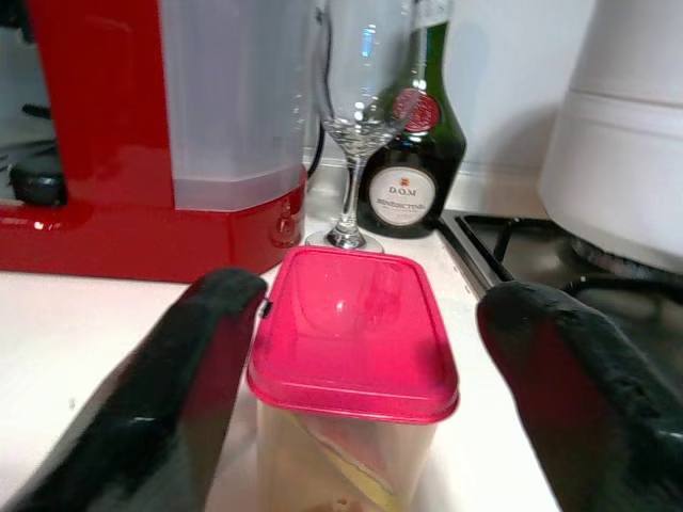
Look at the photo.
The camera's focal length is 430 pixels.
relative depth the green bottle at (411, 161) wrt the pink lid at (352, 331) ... 8 inches
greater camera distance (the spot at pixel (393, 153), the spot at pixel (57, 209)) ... The spot at pixel (393, 153)
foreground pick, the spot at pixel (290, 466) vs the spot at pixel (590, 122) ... The spot at pixel (290, 466)
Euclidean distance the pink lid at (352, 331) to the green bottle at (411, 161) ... 10 inches
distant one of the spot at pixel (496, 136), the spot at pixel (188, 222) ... The spot at pixel (496, 136)
